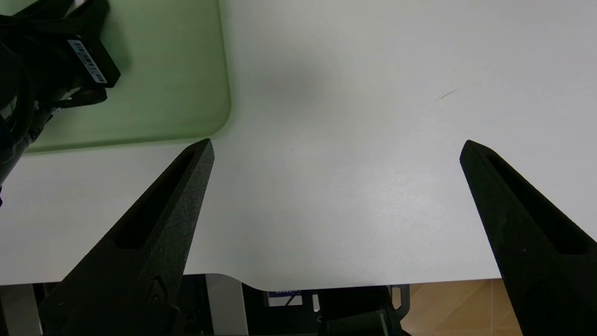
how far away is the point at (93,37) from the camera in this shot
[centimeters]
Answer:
24.9 cm.
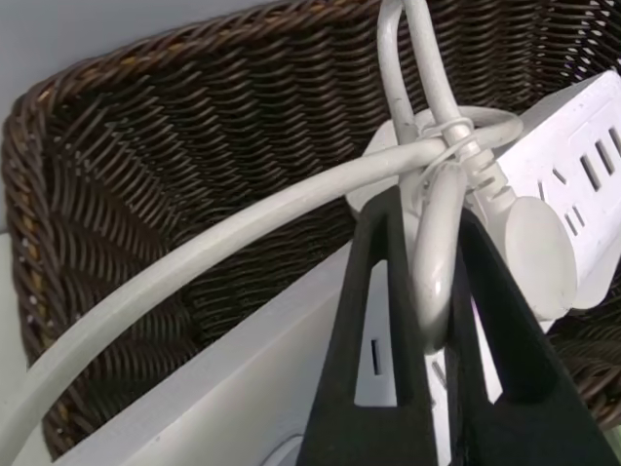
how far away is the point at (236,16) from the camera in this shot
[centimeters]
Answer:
26.7 cm.
